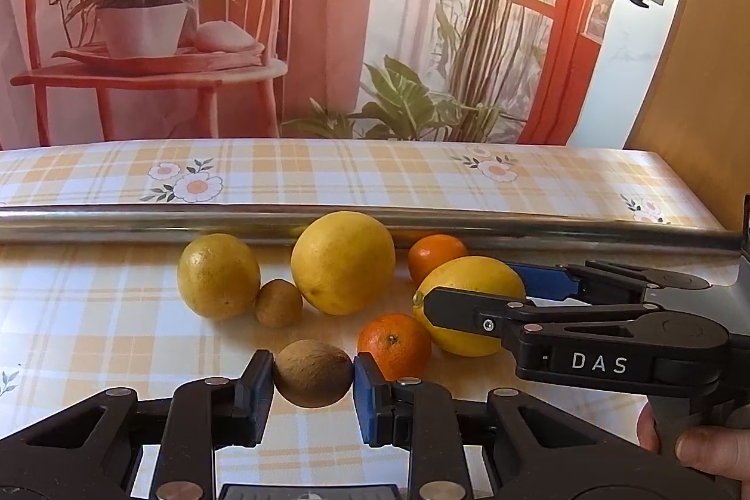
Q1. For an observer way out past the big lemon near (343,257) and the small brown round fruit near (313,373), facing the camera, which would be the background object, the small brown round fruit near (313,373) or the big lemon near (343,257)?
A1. The small brown round fruit

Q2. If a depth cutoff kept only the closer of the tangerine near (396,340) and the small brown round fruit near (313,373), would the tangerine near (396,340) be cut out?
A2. Yes

